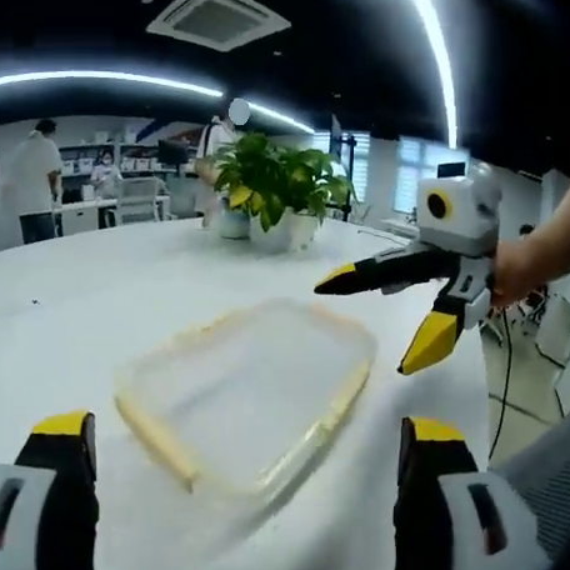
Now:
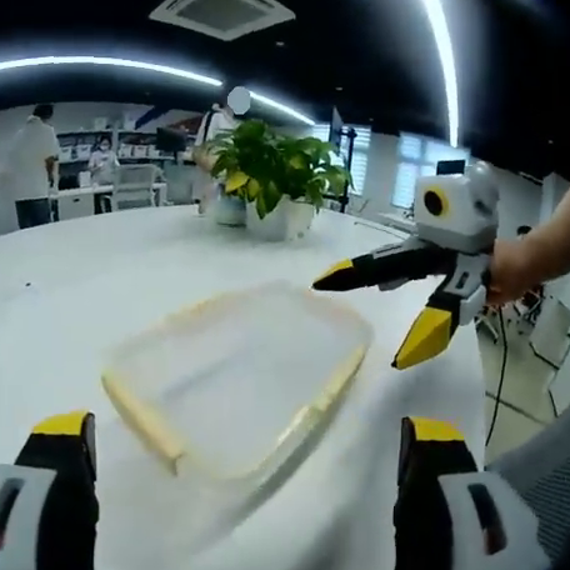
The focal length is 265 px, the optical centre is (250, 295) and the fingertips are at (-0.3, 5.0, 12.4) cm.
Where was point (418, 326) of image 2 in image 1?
[423, 331]
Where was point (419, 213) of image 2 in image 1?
[422, 217]
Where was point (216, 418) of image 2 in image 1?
[226, 434]
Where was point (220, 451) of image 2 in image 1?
[231, 466]
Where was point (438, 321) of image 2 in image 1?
[443, 326]
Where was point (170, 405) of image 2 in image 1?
[178, 420]
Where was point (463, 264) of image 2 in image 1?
[466, 267]
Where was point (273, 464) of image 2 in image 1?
[282, 480]
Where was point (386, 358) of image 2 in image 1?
[392, 365]
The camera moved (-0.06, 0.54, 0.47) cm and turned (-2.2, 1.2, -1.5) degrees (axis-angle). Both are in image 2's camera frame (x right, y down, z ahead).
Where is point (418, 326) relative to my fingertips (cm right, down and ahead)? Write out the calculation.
Same point in image 1: (423, 331)
Lens distortion: too large to triangulate
Depth by eye ≈ 14.2 cm
Right of the camera ≈ 10.6 cm
Down from the camera ≈ 2.0 cm
From the fingertips = (right, down, depth) − fingertips = (10.6, 2.0, 14.2) − (-0.3, 5.0, 12.4) = (10.9, -3.0, 1.8) cm
Would the fingertips close on that exact spot? no
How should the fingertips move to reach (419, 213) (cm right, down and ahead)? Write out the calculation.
Same point in image 1: (422, 217)
Lens distortion: too large to triangulate
Depth by eye ≈ 20.6 cm
Right of the camera ≈ 16.2 cm
Down from the camera ≈ -7.9 cm
From the fingertips = (right, down, depth) − fingertips = (16.2, -7.9, 20.6) − (-0.3, 5.0, 12.4) = (16.5, -12.9, 8.2) cm
Would the fingertips close on that exact spot? no
